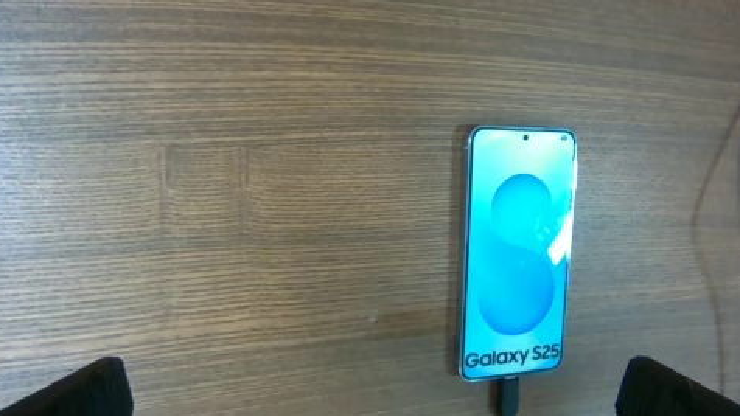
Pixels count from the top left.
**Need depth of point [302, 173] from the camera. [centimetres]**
25.8

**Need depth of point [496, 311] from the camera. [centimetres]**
29.2

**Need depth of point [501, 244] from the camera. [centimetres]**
28.9

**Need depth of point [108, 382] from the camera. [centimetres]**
8.8

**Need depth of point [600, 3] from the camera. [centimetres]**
30.3

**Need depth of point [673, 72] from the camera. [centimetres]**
32.5

